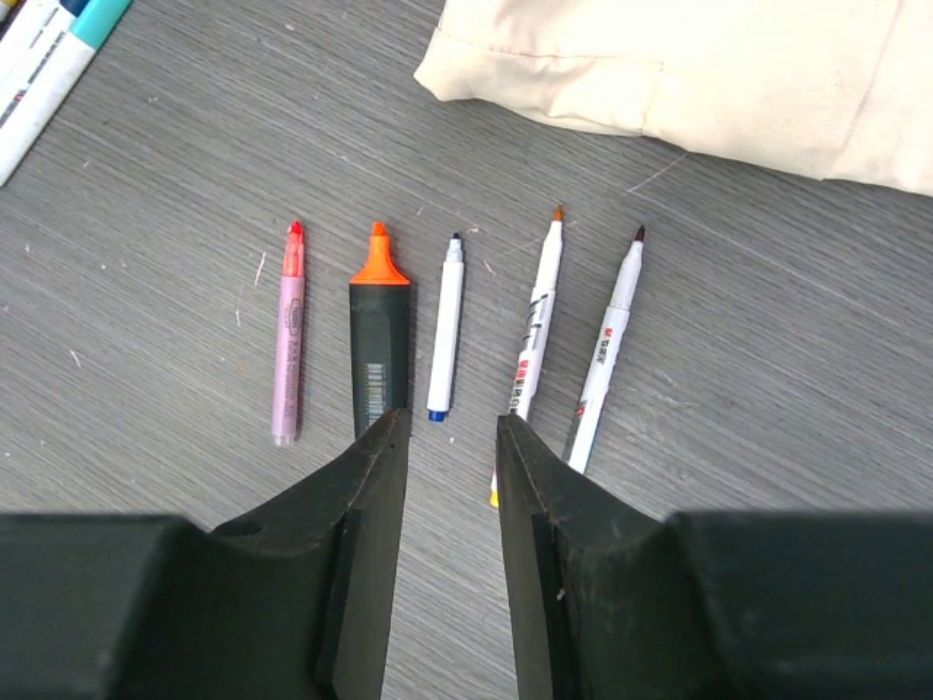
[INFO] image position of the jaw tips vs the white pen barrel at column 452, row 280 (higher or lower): lower
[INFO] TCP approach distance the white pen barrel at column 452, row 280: 11 cm
